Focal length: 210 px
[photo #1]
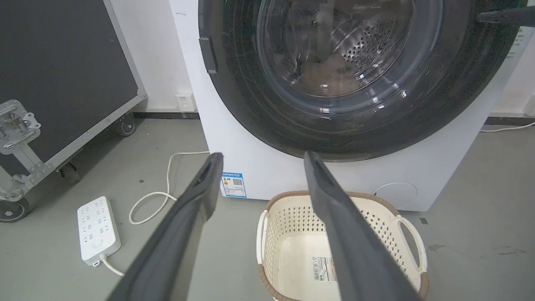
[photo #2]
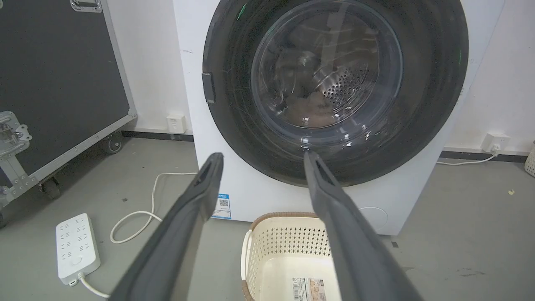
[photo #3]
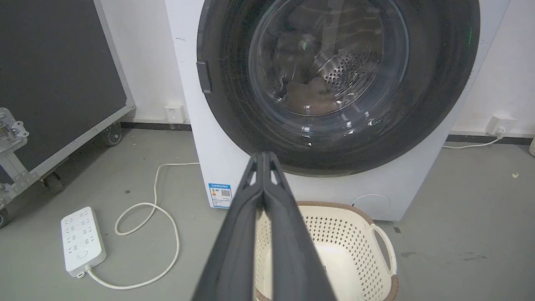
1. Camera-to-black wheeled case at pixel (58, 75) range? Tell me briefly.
Depth: 719 millimetres.
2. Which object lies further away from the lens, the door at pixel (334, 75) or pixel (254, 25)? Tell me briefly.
The door at pixel (334, 75) is farther.
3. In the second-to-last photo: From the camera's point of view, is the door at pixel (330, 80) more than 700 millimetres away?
No.
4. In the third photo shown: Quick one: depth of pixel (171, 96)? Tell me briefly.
The depth is 1103 millimetres.
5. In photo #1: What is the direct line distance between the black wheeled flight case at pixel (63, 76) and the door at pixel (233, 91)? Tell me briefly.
approx 748 millimetres
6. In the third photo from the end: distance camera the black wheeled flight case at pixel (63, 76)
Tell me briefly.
Close to 701 millimetres.
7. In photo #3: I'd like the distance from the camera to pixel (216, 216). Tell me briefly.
Roughly 692 millimetres from the viewpoint.
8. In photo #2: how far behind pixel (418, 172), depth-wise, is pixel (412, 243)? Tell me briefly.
Roughly 132 millimetres.
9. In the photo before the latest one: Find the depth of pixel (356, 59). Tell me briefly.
431 millimetres, roughly.
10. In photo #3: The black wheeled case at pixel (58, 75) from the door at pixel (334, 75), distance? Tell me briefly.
They're about 969 millimetres apart.
